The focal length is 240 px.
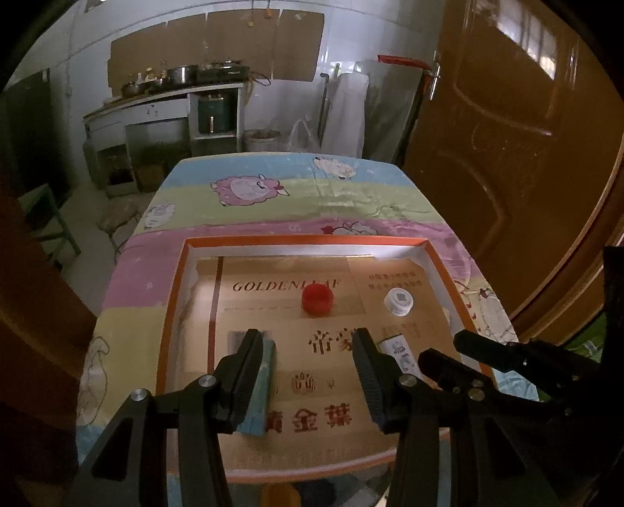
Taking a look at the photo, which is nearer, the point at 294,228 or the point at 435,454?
the point at 435,454

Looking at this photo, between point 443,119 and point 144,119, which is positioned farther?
point 144,119

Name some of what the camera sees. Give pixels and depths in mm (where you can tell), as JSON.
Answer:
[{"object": "red cap", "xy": [318, 298], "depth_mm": 225}, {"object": "brown door", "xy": [526, 156]}, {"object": "teal box", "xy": [259, 386]}, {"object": "white cap", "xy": [397, 302], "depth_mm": 232}]

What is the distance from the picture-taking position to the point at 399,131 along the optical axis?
1065mm

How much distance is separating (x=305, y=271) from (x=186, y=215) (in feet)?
0.66

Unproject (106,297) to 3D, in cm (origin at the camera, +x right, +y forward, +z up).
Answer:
(-23.4, 20.1, -2.8)

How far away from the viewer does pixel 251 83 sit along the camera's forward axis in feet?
4.37

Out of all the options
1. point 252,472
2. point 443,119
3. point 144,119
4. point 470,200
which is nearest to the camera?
point 252,472

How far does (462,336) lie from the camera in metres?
0.15

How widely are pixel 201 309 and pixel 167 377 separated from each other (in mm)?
77

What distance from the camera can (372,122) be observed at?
52.93 inches

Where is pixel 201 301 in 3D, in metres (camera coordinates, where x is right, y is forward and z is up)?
(-0.108, 0.220, -0.028)

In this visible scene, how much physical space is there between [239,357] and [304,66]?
80.55 inches

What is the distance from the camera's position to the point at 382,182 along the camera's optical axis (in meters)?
0.46

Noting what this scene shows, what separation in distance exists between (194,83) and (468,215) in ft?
5.18

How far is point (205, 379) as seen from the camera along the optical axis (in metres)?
0.08

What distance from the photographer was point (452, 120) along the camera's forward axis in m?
0.61

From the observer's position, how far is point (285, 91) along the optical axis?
1.45 metres
